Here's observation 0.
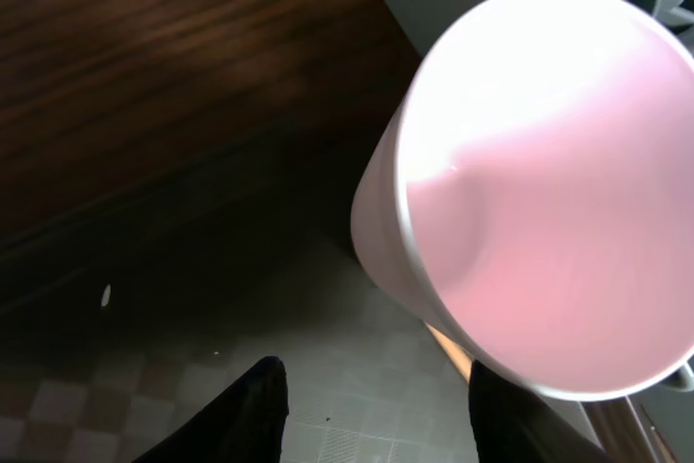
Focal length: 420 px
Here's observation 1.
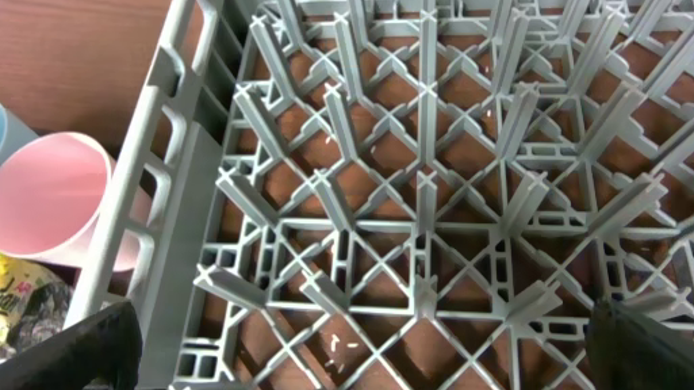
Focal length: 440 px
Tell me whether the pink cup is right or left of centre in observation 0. Right
